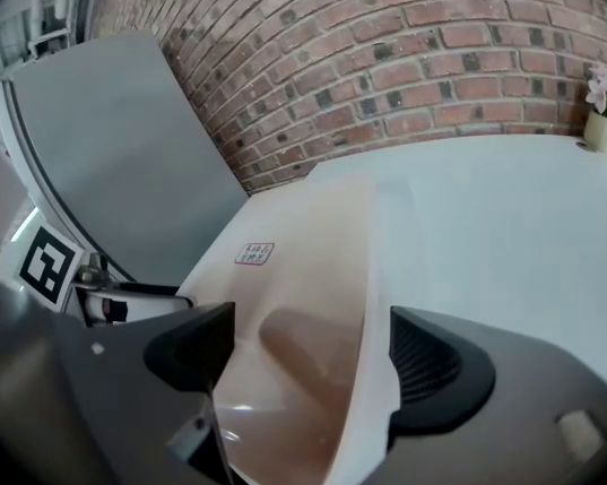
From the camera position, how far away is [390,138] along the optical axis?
1.150 ft

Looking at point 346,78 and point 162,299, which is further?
point 346,78

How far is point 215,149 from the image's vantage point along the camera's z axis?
51.9 cm

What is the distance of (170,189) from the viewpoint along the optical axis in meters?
0.411

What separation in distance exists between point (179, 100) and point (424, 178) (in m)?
0.729

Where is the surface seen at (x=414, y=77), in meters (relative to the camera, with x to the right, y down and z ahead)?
(0.235, -0.343, 0.220)

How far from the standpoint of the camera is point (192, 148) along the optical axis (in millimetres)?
450

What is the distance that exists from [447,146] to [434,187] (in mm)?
161

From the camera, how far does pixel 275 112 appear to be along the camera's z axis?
412mm

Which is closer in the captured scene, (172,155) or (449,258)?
(449,258)

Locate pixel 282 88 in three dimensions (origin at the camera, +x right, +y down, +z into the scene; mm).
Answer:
(-62, -409, 350)

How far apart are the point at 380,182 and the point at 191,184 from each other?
0.534 metres

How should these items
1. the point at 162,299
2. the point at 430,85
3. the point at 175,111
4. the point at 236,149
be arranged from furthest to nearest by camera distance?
the point at 236,149
the point at 175,111
the point at 430,85
the point at 162,299

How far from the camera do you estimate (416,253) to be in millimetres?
180

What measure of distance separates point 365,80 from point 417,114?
14.3 centimetres

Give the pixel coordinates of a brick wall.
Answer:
(398,42)

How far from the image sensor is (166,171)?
0.395 m

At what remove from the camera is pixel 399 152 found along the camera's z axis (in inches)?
13.08

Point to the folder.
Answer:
[297,268]
